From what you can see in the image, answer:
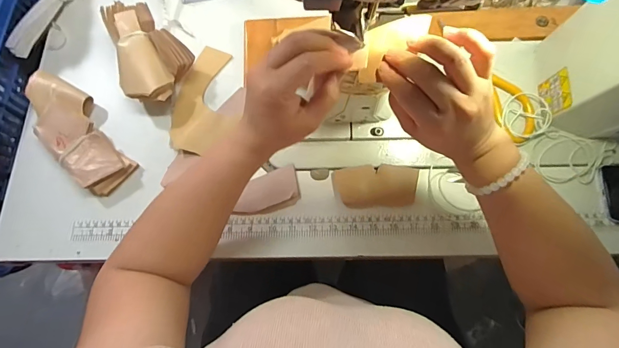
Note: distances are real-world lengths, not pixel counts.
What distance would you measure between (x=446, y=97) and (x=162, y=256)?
29.2 centimetres

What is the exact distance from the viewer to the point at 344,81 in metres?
0.363

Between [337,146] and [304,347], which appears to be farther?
[337,146]

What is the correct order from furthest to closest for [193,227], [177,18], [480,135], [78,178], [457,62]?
[177,18], [78,178], [193,227], [480,135], [457,62]

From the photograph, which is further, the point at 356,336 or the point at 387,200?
the point at 387,200

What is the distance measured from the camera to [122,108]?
1.718 ft

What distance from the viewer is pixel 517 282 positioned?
356 millimetres

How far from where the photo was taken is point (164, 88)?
0.485 m

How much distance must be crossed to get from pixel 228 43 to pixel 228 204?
0.929 feet

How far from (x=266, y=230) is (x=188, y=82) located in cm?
24.9

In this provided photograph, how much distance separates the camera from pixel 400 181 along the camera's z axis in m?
0.472

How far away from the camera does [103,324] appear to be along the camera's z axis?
0.300 m

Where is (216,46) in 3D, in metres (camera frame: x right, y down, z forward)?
(-0.140, -0.192, 0.548)

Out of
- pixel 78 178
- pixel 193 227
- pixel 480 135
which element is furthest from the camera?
pixel 78 178

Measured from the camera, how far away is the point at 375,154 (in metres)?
0.482

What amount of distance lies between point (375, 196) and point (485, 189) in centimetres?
14.9

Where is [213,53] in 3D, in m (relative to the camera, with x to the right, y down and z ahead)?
(-0.143, -0.179, 0.542)

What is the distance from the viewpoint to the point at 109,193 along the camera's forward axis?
473mm

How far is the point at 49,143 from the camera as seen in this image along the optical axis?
472mm

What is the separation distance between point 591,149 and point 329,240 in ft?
1.194

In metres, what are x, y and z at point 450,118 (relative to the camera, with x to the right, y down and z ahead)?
(0.114, -0.045, 0.292)

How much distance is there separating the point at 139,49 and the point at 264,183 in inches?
9.50
